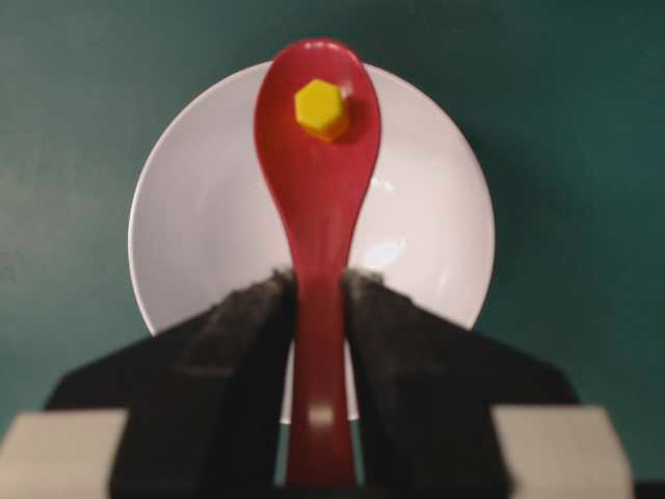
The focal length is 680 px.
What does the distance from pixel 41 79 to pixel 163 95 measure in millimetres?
68

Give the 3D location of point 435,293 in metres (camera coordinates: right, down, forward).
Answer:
(0.048, 0.015, 0.300)

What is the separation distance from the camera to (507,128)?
33.6 cm

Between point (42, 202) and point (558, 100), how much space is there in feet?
0.890

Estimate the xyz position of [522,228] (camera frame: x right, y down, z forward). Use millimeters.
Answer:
(96, -16, 333)

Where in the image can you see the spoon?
(316, 176)

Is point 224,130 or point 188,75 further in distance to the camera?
point 188,75

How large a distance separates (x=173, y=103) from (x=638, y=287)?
252mm

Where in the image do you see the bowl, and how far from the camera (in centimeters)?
(435, 230), 31.0 centimeters

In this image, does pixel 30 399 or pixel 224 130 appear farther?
pixel 30 399

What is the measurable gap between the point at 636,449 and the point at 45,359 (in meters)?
0.299

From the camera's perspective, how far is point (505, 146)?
1.102ft

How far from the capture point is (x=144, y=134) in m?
0.354

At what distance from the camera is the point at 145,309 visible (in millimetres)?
286

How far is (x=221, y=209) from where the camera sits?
1.072ft

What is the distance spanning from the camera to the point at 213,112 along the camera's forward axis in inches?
11.75

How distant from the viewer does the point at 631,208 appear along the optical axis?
32.9cm

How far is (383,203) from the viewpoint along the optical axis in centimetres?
32.8

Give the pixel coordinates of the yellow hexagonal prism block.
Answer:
[320, 108]
